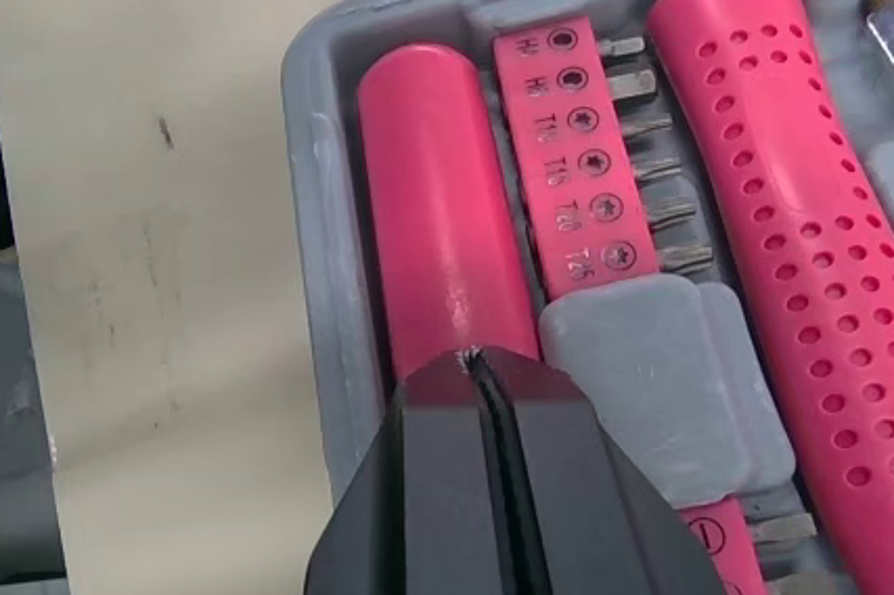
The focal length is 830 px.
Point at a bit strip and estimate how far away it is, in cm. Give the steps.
Pixel: (589, 151)
Opposite edges: (520, 169), (623, 141)
Apparent size = √((623 − 520)² + (169 − 141)²) = 107 px
True size ≈ 1.6 cm
Depth = focal length × true size ÷ apparent size = 830 × 1.6 ÷ 107 = 12.4 cm
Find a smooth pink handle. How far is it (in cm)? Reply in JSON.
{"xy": [438, 216], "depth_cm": 11.7}
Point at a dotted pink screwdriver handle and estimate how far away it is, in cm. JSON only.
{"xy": [807, 275], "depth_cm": 11.1}
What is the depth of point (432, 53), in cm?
12.8
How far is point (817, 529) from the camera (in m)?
0.109
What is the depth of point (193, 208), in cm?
14.2
